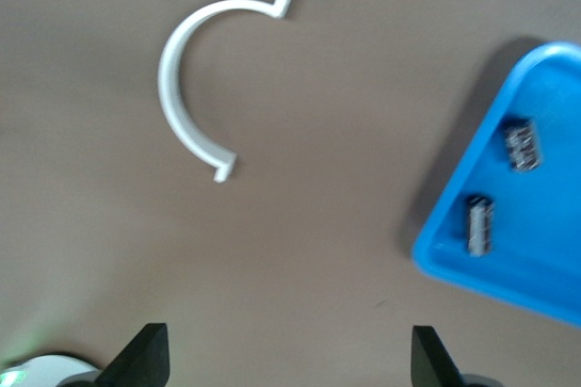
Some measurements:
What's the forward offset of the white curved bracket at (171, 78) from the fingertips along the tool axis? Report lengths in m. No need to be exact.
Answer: Approximately 0.25 metres.
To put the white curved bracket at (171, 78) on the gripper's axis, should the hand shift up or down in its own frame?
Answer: Up.
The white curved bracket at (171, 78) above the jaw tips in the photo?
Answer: Yes.
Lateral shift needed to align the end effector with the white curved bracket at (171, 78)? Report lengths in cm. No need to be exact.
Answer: Left by 13 centimetres.
